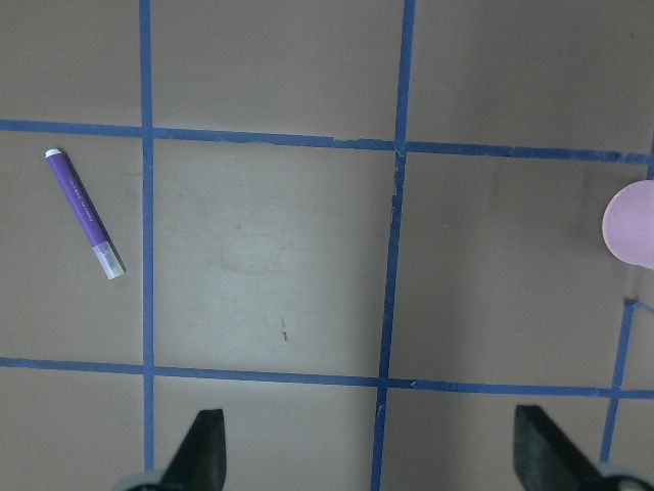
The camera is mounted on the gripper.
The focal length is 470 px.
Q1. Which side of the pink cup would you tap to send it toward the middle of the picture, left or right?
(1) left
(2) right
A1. (2)

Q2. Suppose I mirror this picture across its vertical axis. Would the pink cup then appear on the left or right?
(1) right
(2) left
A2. (2)

